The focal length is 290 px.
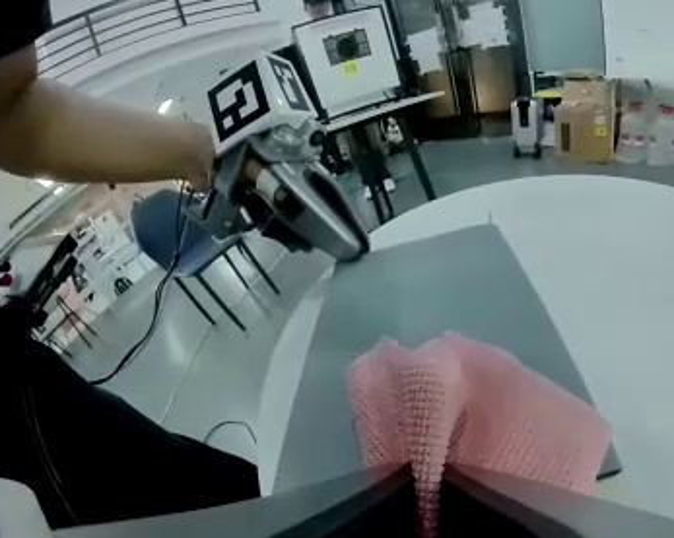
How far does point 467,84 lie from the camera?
10.739ft

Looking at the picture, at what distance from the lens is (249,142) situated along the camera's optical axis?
0.24m

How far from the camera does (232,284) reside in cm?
230.2

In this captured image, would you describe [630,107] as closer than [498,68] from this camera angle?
Yes

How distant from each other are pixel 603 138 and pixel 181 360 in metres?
3.62

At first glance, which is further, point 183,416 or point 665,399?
point 183,416

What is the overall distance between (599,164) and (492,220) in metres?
2.77

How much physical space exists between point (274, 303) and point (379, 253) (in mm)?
1609

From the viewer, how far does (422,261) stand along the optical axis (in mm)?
227

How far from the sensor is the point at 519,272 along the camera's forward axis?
17.4 cm

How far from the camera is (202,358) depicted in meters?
1.65

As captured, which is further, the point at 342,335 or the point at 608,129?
the point at 608,129

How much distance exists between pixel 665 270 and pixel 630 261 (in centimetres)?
3.0

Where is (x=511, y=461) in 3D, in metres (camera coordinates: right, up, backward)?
(0.062, -0.072, -0.081)

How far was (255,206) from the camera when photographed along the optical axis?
287mm

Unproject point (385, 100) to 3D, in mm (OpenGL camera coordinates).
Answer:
(211, 894, -1467)

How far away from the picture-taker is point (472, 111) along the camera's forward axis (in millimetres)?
3409

